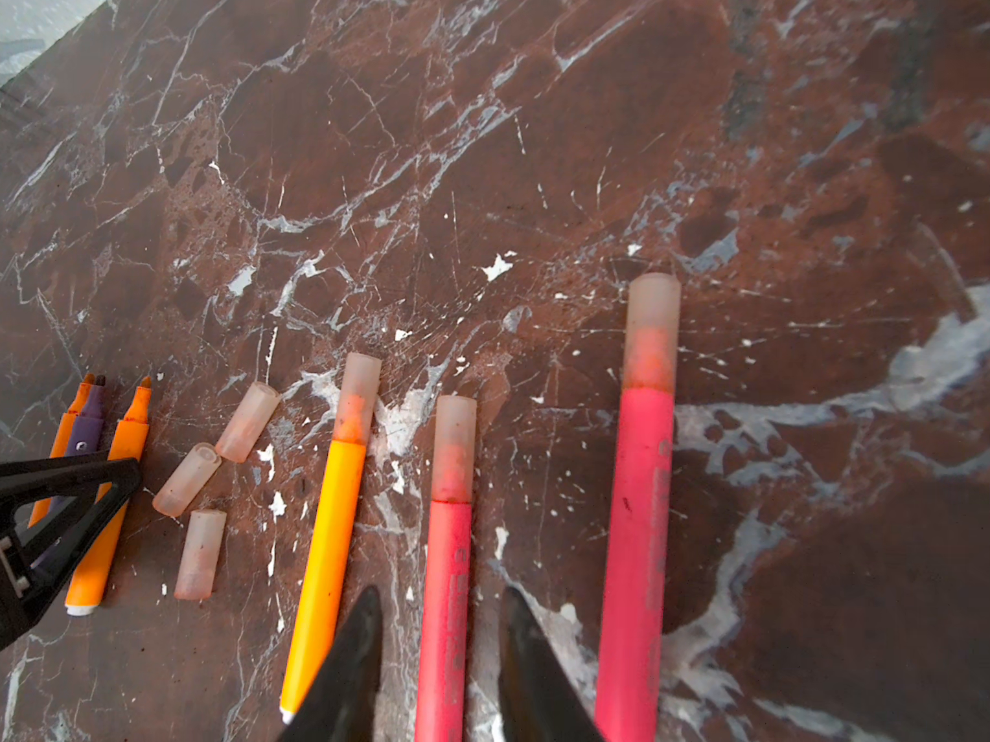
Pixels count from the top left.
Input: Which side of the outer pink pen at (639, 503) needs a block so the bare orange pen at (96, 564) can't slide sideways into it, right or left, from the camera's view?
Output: left
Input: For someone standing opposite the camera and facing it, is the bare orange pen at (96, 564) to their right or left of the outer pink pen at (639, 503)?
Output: right
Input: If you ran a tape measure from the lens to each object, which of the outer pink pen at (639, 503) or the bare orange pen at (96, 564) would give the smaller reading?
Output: the outer pink pen
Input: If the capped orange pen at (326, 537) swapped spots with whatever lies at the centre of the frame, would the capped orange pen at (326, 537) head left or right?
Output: right
